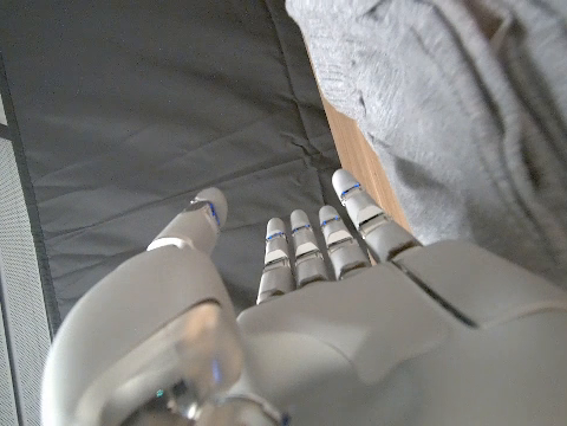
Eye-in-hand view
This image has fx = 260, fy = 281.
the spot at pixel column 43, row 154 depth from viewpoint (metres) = 0.67
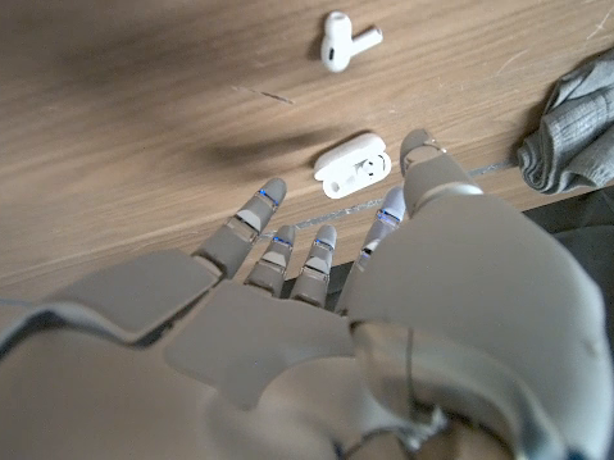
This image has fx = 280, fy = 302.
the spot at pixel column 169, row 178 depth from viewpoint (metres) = 0.22
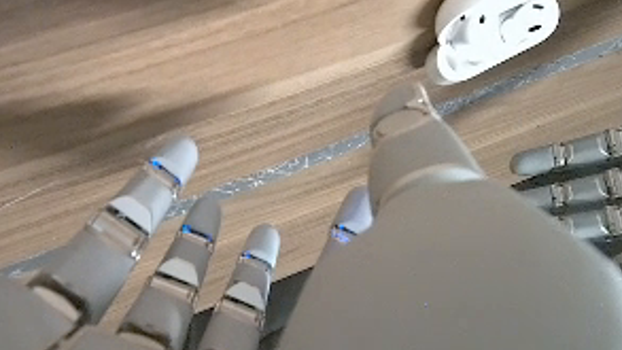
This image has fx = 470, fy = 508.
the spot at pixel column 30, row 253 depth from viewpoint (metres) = 0.25
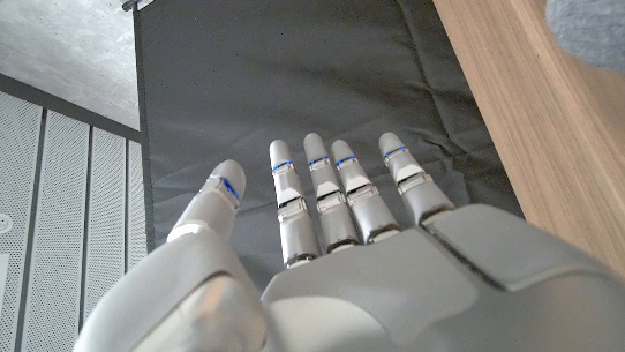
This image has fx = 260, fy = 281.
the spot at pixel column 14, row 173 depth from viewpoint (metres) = 0.98
